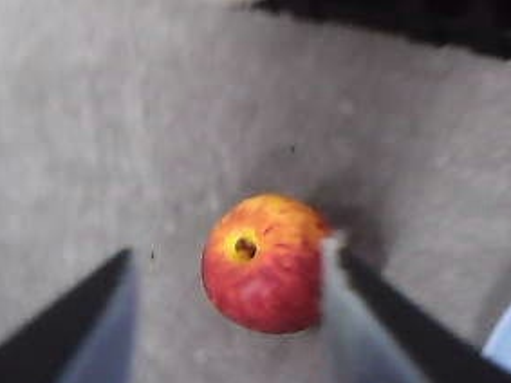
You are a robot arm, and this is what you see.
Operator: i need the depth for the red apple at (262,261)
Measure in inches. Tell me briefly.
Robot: The depth is 16.7 inches.
